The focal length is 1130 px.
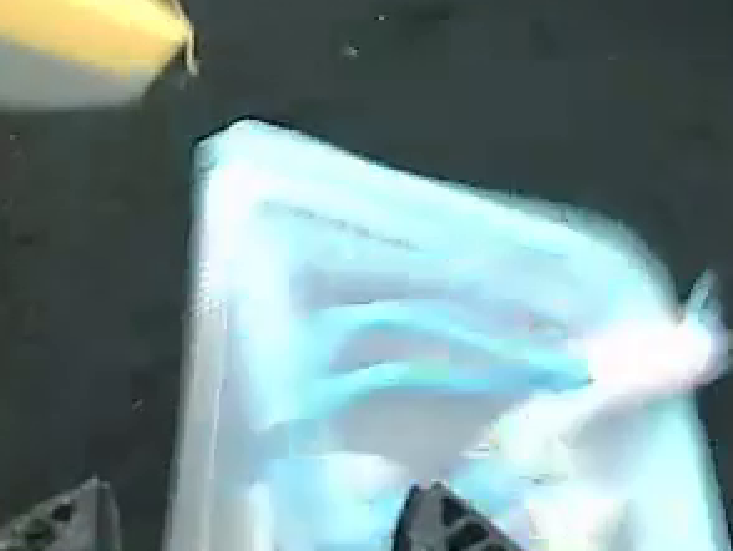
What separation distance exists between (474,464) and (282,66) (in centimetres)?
12.6

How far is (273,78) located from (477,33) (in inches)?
2.75

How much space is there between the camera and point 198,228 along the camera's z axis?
28.7 centimetres

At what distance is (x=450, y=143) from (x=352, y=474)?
108mm

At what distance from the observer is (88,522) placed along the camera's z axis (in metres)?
0.12

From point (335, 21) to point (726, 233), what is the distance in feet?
0.41

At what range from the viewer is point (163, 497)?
0.24m

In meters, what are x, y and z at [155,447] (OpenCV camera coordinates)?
(-0.047, 0.039, 0.249)

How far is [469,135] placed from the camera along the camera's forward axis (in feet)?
1.08

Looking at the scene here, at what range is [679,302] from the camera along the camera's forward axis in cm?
31.9

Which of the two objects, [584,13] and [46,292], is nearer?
[46,292]

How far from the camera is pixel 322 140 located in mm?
313

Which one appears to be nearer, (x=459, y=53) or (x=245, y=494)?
(x=245, y=494)

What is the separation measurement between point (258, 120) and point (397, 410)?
3.54 inches

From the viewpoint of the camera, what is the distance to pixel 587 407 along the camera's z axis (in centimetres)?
29.4

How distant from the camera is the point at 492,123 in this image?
335 millimetres

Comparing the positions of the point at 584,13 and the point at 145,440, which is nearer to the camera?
the point at 145,440

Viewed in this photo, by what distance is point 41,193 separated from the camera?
10.85 inches

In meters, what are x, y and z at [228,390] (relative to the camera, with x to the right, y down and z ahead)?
(-0.032, 0.027, 0.263)

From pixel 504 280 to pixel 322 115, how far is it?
67 mm

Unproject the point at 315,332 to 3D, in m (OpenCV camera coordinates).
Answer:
(-0.013, 0.014, 0.282)
